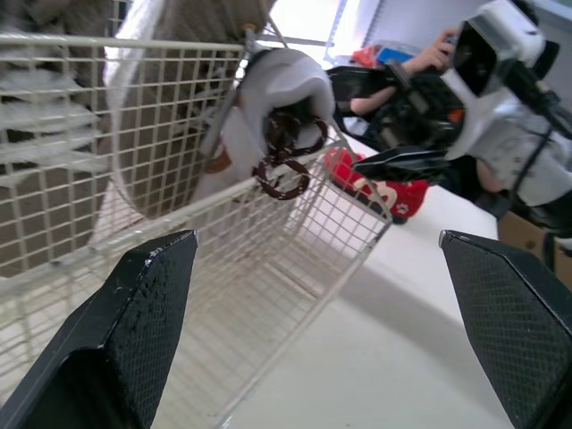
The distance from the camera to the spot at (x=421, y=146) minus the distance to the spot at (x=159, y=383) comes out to 17.0 cm.
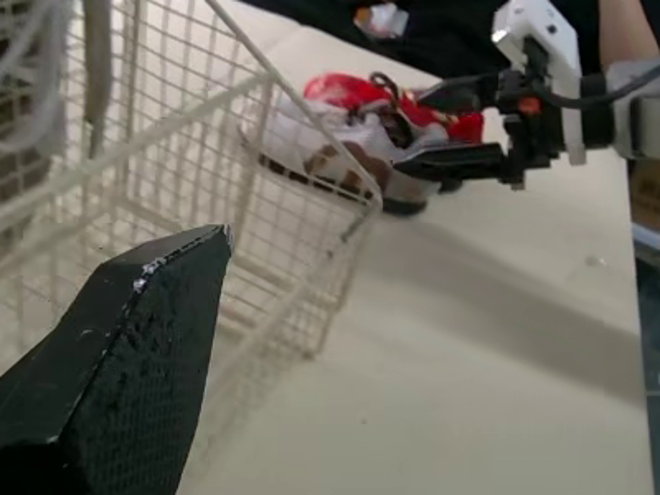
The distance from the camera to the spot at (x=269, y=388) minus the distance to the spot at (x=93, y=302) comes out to 25.9 cm.
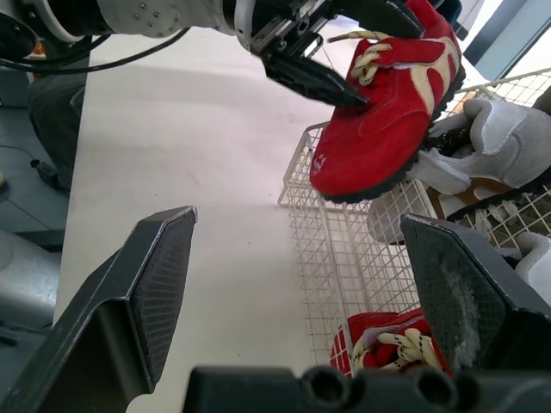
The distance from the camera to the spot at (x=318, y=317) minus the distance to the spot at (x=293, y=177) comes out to -5.8 cm.
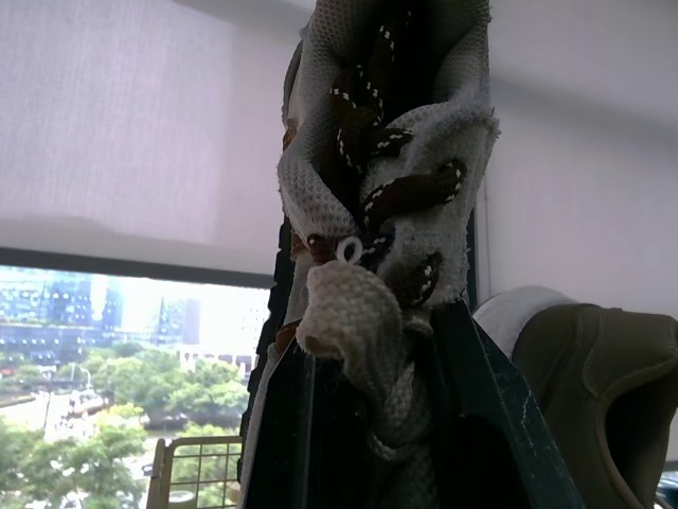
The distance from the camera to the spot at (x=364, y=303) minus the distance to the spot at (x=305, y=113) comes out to -2.2 cm.
